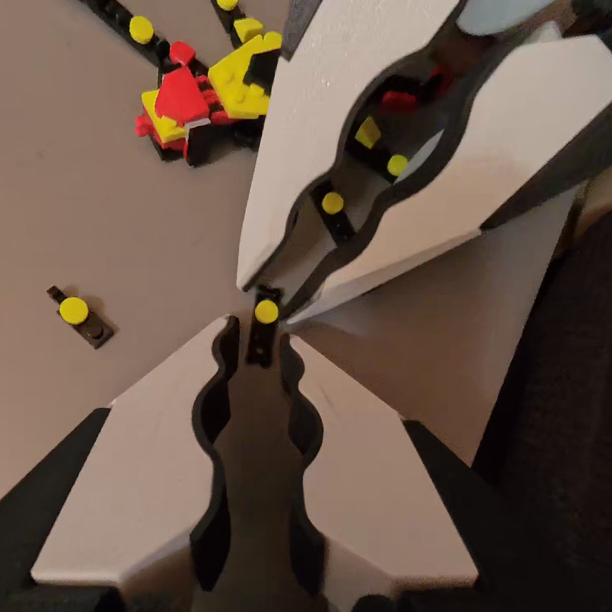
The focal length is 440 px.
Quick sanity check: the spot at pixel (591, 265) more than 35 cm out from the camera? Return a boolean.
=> false
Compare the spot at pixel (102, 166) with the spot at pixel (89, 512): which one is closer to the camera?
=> the spot at pixel (89, 512)
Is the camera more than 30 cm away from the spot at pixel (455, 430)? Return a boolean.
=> false
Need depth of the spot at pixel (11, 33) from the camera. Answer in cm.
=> 16 cm
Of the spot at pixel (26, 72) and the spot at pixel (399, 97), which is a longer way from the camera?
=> the spot at pixel (399, 97)
